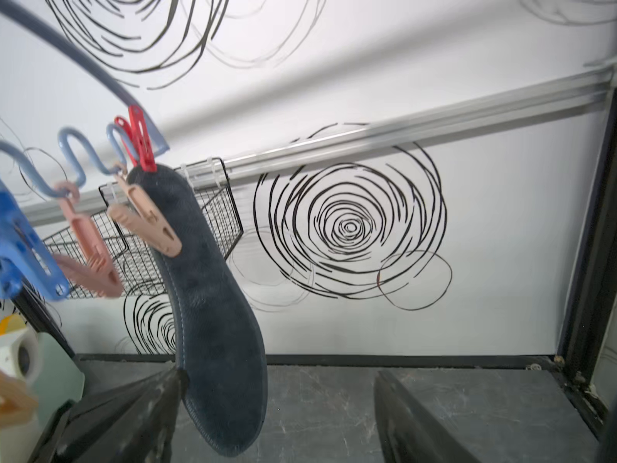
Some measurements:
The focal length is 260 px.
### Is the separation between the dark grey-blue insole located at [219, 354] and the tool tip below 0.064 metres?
no

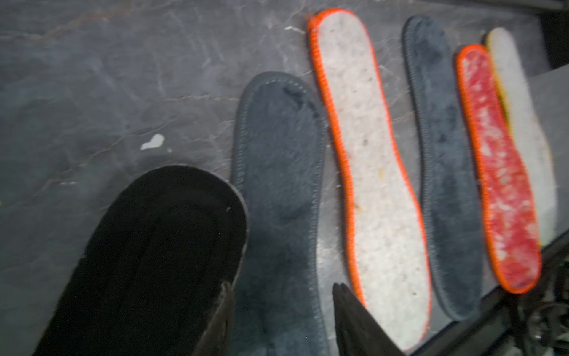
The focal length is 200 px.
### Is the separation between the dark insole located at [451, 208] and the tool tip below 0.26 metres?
yes

